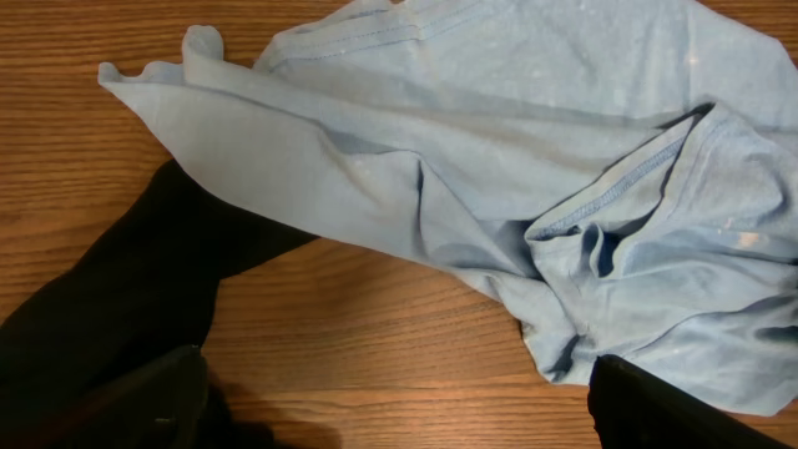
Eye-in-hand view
TCP lateral offset to the black garment located at (122, 311): 159 mm to the left.
sideways alignment to the blue cloth located at (437, 130): 22 mm to the right.
the blue cloth located at (437, 130) approach depth from the jaw tips: 173 mm.
camera-to-black garment located at (122, 311) distance: 230 mm.
